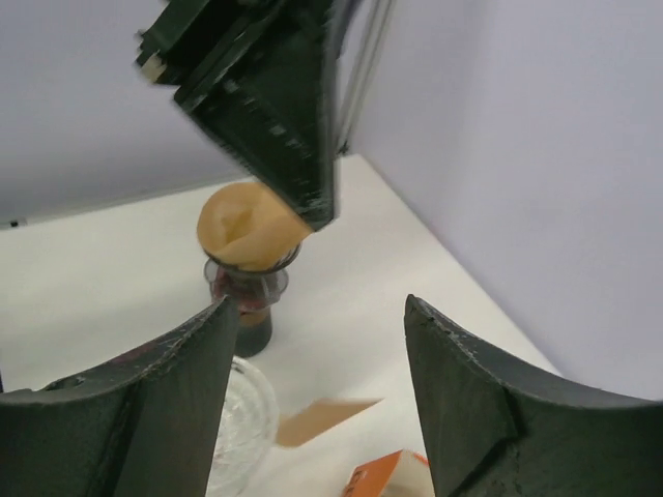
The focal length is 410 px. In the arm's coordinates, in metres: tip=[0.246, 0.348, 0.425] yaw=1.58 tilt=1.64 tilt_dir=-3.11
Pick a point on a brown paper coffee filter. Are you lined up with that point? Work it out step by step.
Brown paper coffee filter: at (259, 237)
Where the gripper would land if lowered straight down: (256, 468)
Error right in the image ≈ -0.025 m
Error up in the image ≈ 0.194 m
Image right, in the arm's axes = (cos(yaw), sin(yaw)) = (cos(1.58), sin(1.58)) = (-0.009, 1.000)
Image up, in the arm's axes = (-sin(yaw), cos(yaw)) = (-1.000, -0.009)
Move = error right × image right + error up × image up = -0.025 × (-0.009, 1.000) + 0.194 × (-1.000, -0.009) = (-0.194, -0.027) m
New position = tip + move = (0.246, 0.348) + (-0.194, -0.027) = (0.052, 0.321) m
Length of the move = √((-0.194)² + (-0.027)²) = 0.196 m
Lined up (within 0.02 m)? 0.196 ≥ 0.02, so no
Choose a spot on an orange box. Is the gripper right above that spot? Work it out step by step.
Orange box: at (401, 473)
Where the gripper would land if lowered straight down: (256, 468)
Error right in the image ≈ 0.144 m
Error up in the image ≈ 0.028 m
Image right, in the arm's axes = (cos(yaw), sin(yaw)) = (cos(1.58), sin(1.58)) = (-0.009, 1.000)
Image up, in the arm's axes = (-sin(yaw), cos(yaw)) = (-1.000, -0.009)
Move = error right × image right + error up × image up = 0.144 × (-0.009, 1.000) + 0.028 × (-1.000, -0.009) = (-0.029, 0.144) m
New position = tip + move = (0.246, 0.348) + (-0.029, 0.144) = (0.217, 0.492) m
Length of the move = √((-0.029)² + 0.144²) = 0.147 m
Lined up (within 0.02 m)? 0.147 ≥ 0.02, so no
